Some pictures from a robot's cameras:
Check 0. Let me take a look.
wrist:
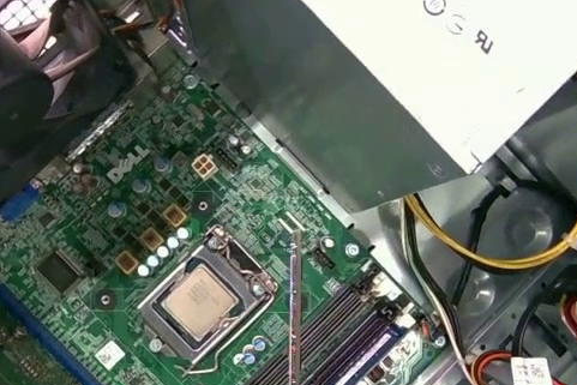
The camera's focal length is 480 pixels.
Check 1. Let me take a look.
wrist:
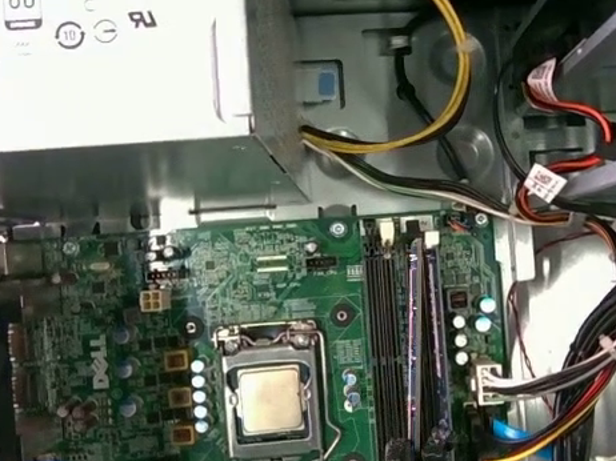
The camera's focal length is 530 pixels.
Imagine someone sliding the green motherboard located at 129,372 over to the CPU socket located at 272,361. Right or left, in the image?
right
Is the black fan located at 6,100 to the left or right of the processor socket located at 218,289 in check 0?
left
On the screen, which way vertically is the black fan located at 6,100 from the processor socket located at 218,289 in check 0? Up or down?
up
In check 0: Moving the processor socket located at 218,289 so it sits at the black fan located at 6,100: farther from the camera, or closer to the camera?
closer
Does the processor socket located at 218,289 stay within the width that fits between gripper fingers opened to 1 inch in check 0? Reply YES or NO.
NO
